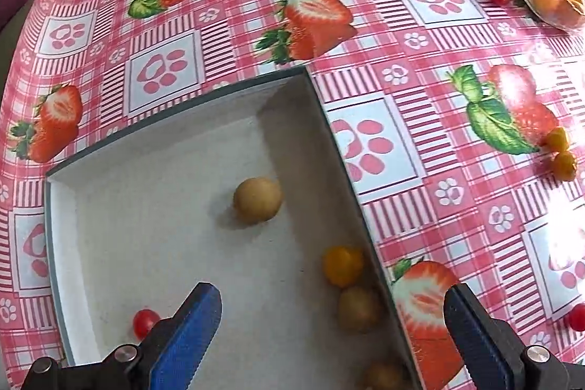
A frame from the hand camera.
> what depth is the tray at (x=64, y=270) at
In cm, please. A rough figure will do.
17 centimeters
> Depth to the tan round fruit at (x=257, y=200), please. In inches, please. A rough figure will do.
7 inches
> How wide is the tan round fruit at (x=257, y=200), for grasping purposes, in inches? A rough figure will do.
1 inch
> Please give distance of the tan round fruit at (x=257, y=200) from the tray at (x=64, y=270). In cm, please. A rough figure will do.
16 centimeters
